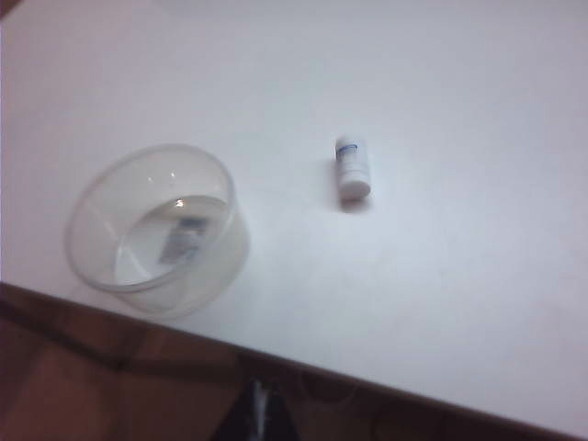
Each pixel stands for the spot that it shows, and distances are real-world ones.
[INFO] pixel (323, 95) / pixel (5, 247) distance: 41 cm
[INFO] true distance pixel (214, 301) to pixel (338, 418): 77 cm
[INFO] line length pixel (236, 77) to pixel (462, 125): 30 cm
[INFO] pixel (462, 125) observed depth: 45 cm
[INFO] pixel (338, 418) observed depth: 102 cm
[INFO] pixel (236, 77) z-depth: 57 cm
